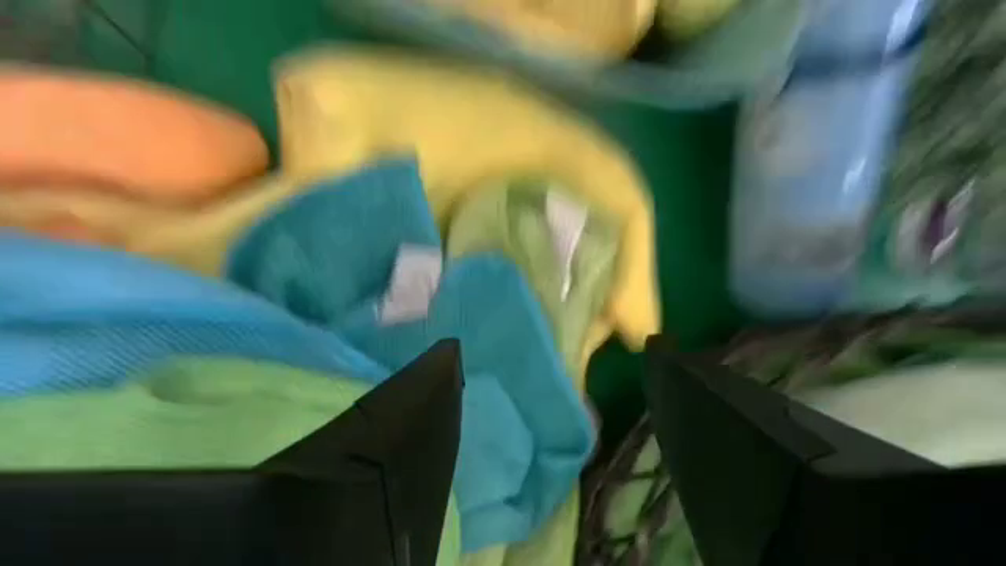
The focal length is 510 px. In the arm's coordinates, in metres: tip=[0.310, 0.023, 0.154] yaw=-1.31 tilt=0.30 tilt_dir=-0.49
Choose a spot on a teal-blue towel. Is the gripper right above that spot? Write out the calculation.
Teal-blue towel: at (470, 329)
Spot straight below the gripper: (471, 285)
Gap right in the image ~ -0.001 m
Gap up in the image ~ -0.019 m
Image right, in the arm's axes = (cos(yaw), sin(yaw)) = (cos(-1.31), sin(-1.31)) = (0.258, -0.966)
Image up, in the arm's axes = (-sin(yaw), cos(yaw)) = (0.966, 0.258)
Move = gap right * image right + gap up * image up = -0.001 * (0.258, -0.966) + (-0.019) * (0.966, 0.258) = (-0.019, -0.004) m
New position = tip + move = (0.310, 0.023) + (-0.019, -0.004) = (0.291, 0.019) m
Length of the move = sqrt((-0.019)**2 + (-0.004)**2) = 0.019 m
Lined up (within 0.02 m)? 0.019 < 0.02, so yes
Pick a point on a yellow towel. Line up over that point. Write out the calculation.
Yellow towel: at (470, 142)
Spot straight below the gripper: (471, 285)
Gap right in the image ~ -0.001 m
Gap up in the image ~ 0.060 m
Image right, in the arm's axes = (cos(yaw), sin(yaw)) = (cos(-1.31), sin(-1.31)) = (0.258, -0.966)
Image up, in the arm's axes = (-sin(yaw), cos(yaw)) = (0.966, 0.258)
Move = gap right * image right + gap up * image up = -0.001 * (0.258, -0.966) + 0.060 * (0.966, 0.258) = (0.058, 0.016) m
New position = tip + move = (0.310, 0.023) + (0.058, 0.016) = (0.368, 0.039) m
Length of the move = sqrt(0.058**2 + 0.016**2) = 0.060 m
Already lined up (within 0.02 m)? 0.060 >= 0.02, so no
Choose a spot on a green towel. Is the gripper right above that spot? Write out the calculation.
Green towel: at (173, 417)
Spot straight below the gripper: (471, 285)
Gap right in the image ~ -0.095 m
Gap up in the image ~ -0.024 m
Image right, in the arm's axes = (cos(yaw), sin(yaw)) = (cos(-1.31), sin(-1.31)) = (0.258, -0.966)
Image up, in the arm's axes = (-sin(yaw), cos(yaw)) = (0.966, 0.258)
Move = gap right * image right + gap up * image up = -0.095 * (0.258, -0.966) + (-0.024) * (0.966, 0.258) = (-0.048, 0.086) m
New position = tip + move = (0.310, 0.023) + (-0.048, 0.086) = (0.262, 0.109) m
Length of the move = sqrt((-0.048)**2 + 0.086**2) = 0.098 m
Lined up (within 0.02 m)? 0.098 >= 0.02, so no
